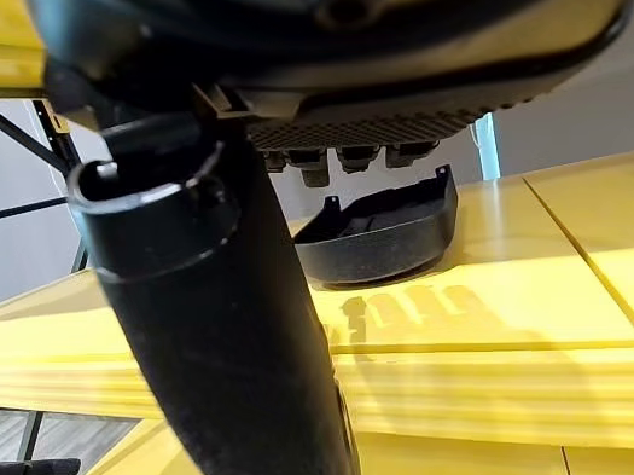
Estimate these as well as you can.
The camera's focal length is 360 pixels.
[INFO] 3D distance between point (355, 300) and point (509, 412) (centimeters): 12
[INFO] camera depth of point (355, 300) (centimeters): 27
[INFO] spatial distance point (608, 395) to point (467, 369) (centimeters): 6
